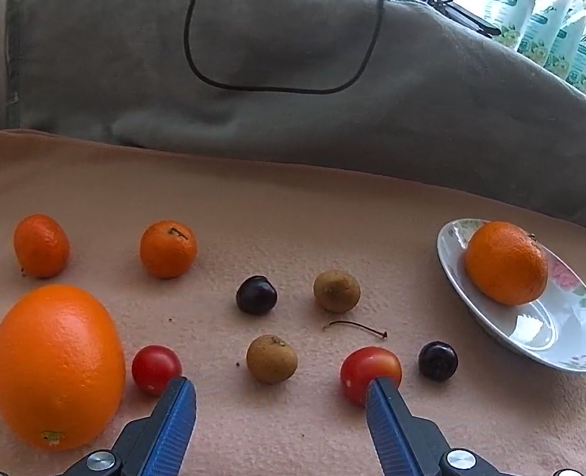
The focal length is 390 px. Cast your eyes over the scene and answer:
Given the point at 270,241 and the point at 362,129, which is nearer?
the point at 270,241

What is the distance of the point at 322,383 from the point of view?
7.89 inches

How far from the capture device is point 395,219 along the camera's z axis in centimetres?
35.3

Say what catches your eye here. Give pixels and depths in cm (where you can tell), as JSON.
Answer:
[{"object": "floral plate", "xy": [569, 344], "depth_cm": 25.3}, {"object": "loose cherry stem", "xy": [355, 327], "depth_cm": 23.8}, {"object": "black cable", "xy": [282, 89]}, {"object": "grey blanket", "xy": [321, 72], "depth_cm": 31.8}]

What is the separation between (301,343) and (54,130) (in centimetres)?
30.3

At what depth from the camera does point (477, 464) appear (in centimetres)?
6.8

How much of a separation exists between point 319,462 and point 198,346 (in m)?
0.089

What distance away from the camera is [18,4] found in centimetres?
24.2

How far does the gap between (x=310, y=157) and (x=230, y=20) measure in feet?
0.474

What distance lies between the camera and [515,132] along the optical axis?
0.369m

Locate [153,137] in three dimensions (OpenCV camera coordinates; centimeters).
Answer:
(-12.6, -9.5, 33.6)

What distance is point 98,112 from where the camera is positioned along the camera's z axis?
0.326 meters

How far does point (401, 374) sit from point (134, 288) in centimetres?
16.5

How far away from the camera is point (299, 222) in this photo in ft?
1.036

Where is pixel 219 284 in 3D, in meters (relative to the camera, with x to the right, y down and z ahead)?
(-0.047, 0.029, 0.244)

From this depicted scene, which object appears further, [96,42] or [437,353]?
[96,42]

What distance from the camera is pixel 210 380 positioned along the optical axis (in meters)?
0.187

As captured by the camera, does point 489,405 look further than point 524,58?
No
